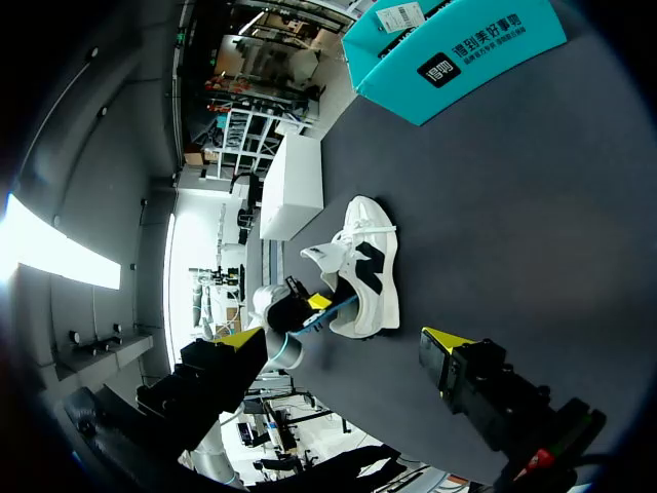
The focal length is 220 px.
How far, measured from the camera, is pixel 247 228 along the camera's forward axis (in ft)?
12.00

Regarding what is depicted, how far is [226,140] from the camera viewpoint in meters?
3.15

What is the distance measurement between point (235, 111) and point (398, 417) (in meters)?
3.78

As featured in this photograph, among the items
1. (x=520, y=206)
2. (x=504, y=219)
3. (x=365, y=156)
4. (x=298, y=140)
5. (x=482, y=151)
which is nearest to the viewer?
(x=520, y=206)

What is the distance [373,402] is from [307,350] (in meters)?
0.41

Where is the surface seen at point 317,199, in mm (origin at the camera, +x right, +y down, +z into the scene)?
(-86, -174, 688)

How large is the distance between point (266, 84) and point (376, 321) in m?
4.04

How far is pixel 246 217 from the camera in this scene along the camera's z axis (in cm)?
352.2

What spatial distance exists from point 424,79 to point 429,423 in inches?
23.37

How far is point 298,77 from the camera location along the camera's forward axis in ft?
11.40

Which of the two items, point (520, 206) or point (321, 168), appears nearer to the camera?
point (520, 206)

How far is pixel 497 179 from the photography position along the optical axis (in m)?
0.24

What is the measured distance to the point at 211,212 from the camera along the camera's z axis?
165.80 inches

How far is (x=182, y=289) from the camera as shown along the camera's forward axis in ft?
12.07

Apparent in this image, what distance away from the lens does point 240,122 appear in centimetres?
285.0

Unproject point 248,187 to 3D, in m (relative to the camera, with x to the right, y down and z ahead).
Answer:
(-1.682, -1.159, 3.437)

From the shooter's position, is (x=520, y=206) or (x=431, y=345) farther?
(x=520, y=206)

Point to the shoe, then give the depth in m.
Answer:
[361, 269], 0.376 m

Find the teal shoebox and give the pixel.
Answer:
[453, 50]
